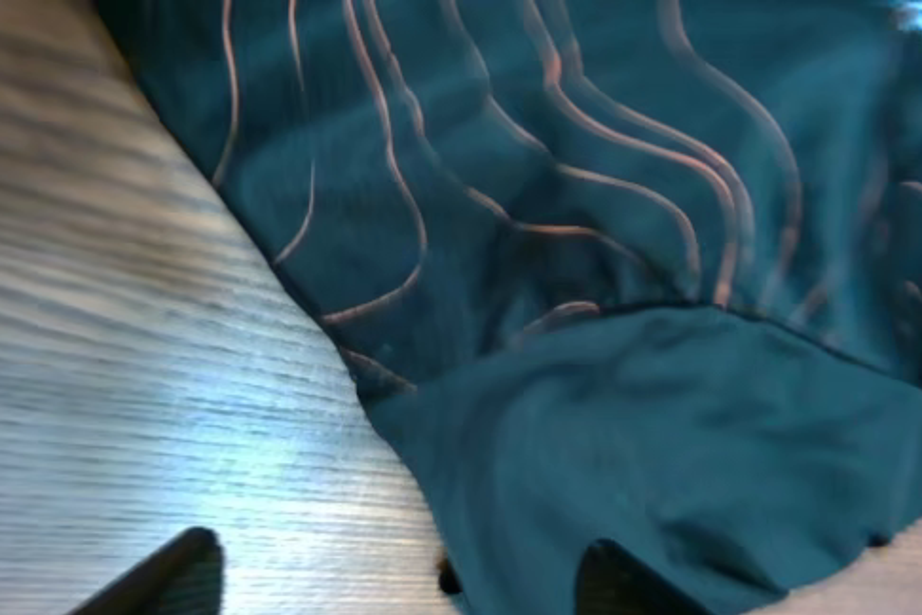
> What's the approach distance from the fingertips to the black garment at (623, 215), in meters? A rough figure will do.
Approximately 0.07 m.
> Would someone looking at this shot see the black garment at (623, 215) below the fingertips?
No.
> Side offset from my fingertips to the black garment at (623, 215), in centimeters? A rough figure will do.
Close to 5 cm right.
